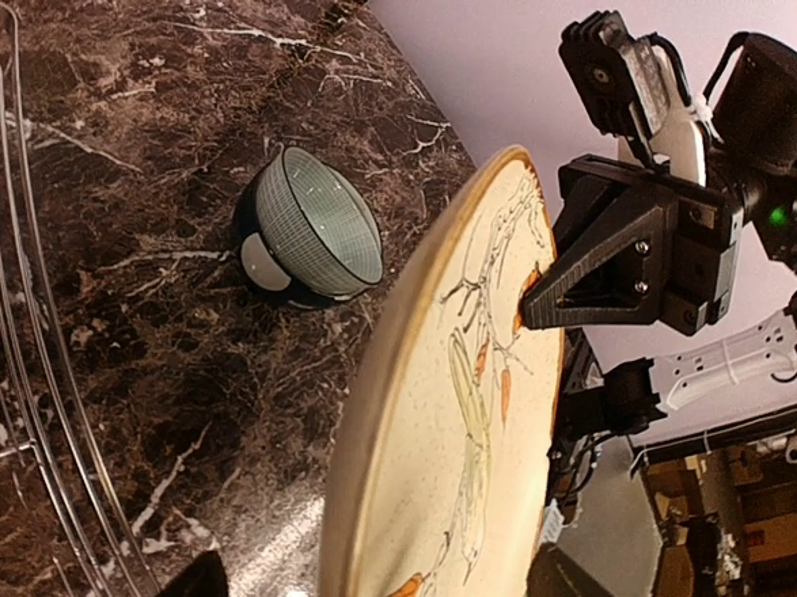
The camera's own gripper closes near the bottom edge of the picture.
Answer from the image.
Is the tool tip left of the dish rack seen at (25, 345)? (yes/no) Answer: No
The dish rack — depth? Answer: The range from the camera to the dish rack is 215 millimetres.
